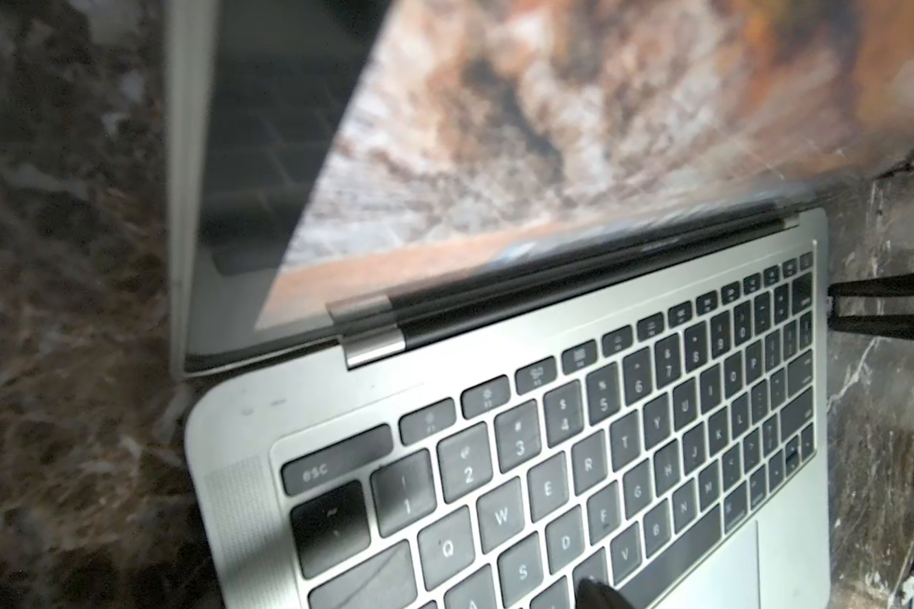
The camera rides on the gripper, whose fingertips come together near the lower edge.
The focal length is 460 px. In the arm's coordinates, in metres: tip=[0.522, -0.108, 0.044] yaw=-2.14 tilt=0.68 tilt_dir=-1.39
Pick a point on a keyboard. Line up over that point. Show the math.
Keyboard: pixel (574, 485)
Spot straight below the gripper: (371, 575)
Gap right in the image ≈ 0.072 m
Gap up in the image ≈ 0.007 m
Image right, in the arm's axes = (cos(yaw), sin(yaw)) = (cos(-2.14), sin(-2.14)) = (-0.539, -0.842)
Image up, in the arm's axes = (-sin(yaw), cos(yaw)) = (0.842, -0.539)
Move = gap right * image right + gap up * image up = 0.072 * (-0.539, -0.842) + 0.007 * (0.842, -0.539) = (-0.033, -0.064) m
New position = tip + move = (0.522, -0.108) + (-0.033, -0.064) = (0.489, -0.172) m
Distance to move = sqrt((-0.033)^2 + (-0.064)^2) = 0.072 m
Lined up already (within 0.02 m)? 0.072 >= 0.02, so no
